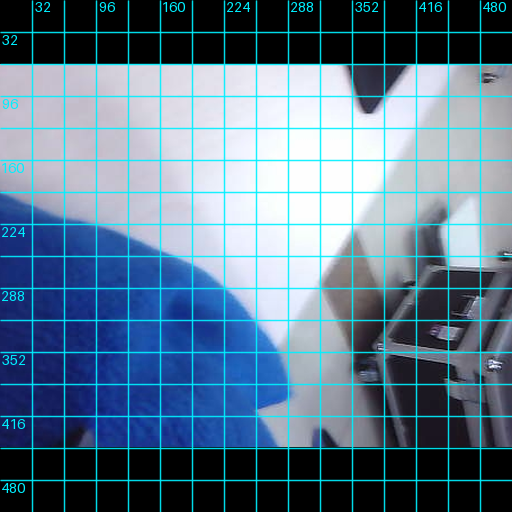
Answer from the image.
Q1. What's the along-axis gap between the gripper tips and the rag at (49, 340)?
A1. 3 cm

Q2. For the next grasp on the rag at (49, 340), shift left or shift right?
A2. left

